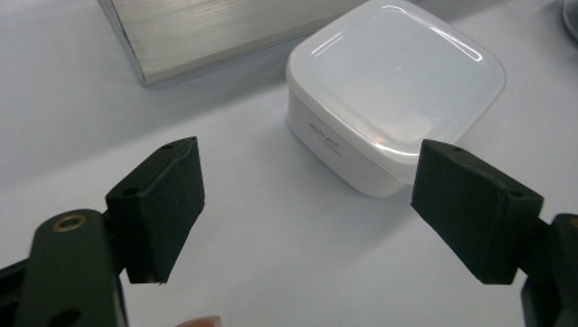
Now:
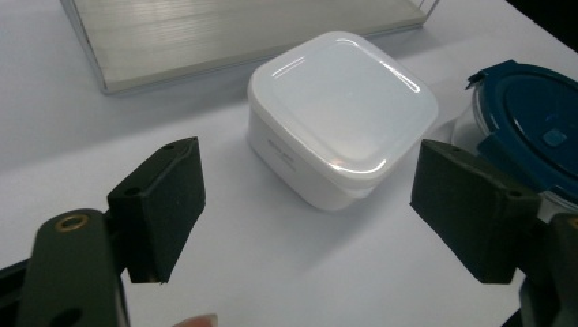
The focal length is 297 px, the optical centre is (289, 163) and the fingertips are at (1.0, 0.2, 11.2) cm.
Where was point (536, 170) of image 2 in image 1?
out of view
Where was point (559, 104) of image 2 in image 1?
out of view
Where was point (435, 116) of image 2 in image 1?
[501, 87]
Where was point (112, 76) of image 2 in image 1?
[149, 68]
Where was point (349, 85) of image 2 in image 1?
[397, 57]
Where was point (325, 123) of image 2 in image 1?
[370, 102]
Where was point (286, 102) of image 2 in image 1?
[328, 82]
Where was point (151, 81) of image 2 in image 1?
[188, 69]
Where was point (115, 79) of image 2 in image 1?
[152, 70]
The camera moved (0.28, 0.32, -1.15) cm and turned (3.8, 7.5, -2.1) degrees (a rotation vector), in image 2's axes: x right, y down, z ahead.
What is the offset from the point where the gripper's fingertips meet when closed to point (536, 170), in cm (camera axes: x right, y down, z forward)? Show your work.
Same point in image 1: out of view, so can't triangulate
Depth ≈ 20.1 cm
Right of the camera ≈ 16.9 cm
Down from the camera ≈ 0.4 cm
Offset = (right, down, depth) - fingertips = (16.9, 0.4, 20.1) - (1.0, 0.2, 11.2) = (15.9, 0.2, 8.9) cm
Between the fingers? no
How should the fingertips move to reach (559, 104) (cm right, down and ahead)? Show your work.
Same point in image 1: out of view, so can't triangulate
Depth ≈ 24.5 cm
Right of the camera ≈ 22.6 cm
Down from the camera ≈ -5.0 cm
Offset = (right, down, depth) - fingertips = (22.6, -5.0, 24.5) - (1.0, 0.2, 11.2) = (21.6, -5.2, 13.3) cm
Between the fingers? no
